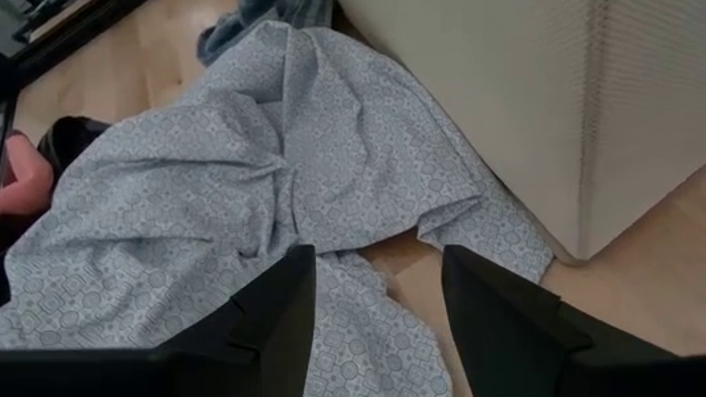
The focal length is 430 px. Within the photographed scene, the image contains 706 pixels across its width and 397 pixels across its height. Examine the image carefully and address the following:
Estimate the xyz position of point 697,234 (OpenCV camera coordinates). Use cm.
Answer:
(15.4, 1.6, 19.8)

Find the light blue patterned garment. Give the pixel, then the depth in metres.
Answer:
(216, 201), 0.224 metres

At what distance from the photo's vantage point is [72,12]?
612 millimetres

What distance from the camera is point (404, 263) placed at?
0.236 meters

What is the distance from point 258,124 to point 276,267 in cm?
19.2

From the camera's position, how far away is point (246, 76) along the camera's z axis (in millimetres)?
290

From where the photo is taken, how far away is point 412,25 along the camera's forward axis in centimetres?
22.4

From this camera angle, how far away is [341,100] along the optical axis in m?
0.286

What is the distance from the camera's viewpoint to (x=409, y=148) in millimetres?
249

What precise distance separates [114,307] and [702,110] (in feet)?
0.794

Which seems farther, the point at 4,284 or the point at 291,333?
the point at 4,284

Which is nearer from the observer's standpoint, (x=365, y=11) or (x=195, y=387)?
(x=195, y=387)

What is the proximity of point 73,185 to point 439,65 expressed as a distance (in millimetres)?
203

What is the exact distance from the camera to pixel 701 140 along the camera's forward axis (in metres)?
0.178

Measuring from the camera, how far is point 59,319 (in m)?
0.175

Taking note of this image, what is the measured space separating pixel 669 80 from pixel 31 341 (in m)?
0.251

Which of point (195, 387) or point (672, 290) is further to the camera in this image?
point (672, 290)

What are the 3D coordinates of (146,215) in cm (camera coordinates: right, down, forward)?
(-10.0, 0.8, 20.6)
